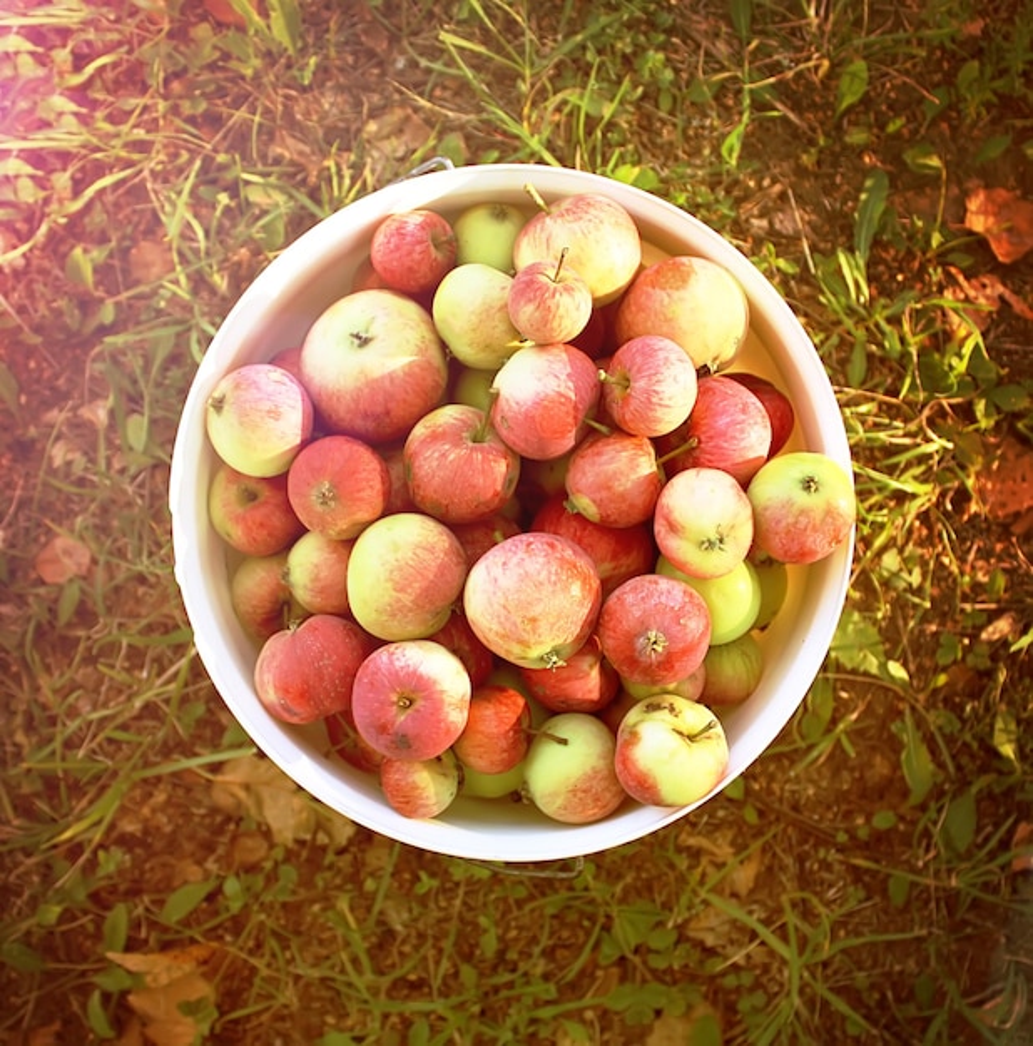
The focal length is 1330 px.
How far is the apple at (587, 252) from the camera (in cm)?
57.4
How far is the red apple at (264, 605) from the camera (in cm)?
60.1
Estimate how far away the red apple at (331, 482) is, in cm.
55.7
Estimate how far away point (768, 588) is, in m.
0.599
